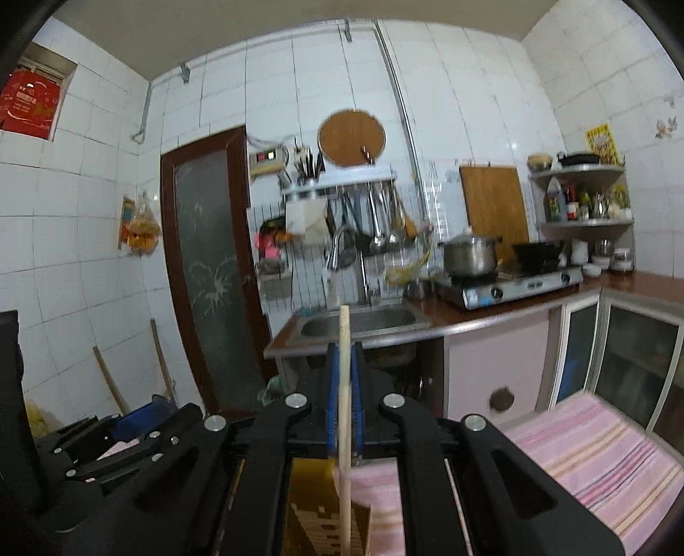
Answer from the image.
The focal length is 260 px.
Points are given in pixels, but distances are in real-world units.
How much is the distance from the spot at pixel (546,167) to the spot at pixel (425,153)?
around 0.8 m
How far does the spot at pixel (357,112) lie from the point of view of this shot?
around 1.3 m
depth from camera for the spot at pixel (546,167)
around 1.2 m
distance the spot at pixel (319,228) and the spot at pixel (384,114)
around 0.8 m
